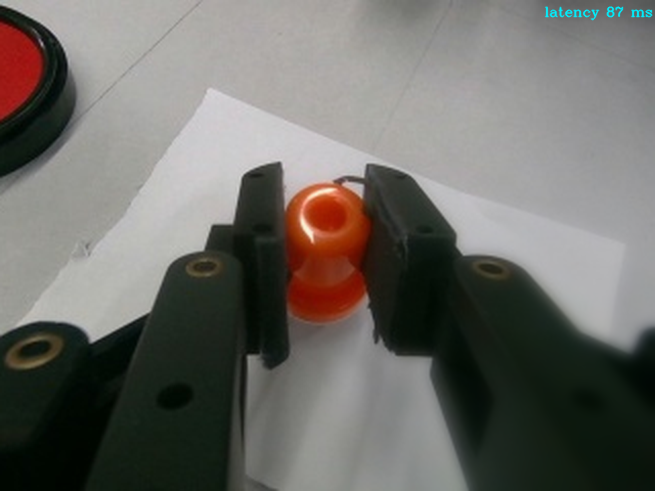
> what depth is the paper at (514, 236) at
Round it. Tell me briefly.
0.15 metres or so.
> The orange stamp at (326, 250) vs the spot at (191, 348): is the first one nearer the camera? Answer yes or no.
No.
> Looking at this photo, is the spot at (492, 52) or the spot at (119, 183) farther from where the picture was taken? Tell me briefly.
Farther: the spot at (492, 52)
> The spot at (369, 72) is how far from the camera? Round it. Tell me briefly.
The camera is 0.18 metres from the spot at (369, 72).
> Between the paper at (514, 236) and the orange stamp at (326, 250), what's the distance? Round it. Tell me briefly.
Roughly 0.08 metres.
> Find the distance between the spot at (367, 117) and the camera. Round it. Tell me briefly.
Depth: 0.16 metres.
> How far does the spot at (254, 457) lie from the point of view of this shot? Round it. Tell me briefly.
Depth: 0.10 metres.
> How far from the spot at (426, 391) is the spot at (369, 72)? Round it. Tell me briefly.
~0.12 metres
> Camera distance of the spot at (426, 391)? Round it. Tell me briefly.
The depth is 0.12 metres.
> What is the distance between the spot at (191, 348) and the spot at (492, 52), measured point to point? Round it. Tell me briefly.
Best guess: 0.19 metres.
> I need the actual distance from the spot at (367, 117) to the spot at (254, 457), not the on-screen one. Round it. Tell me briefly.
They're about 0.12 metres apart.
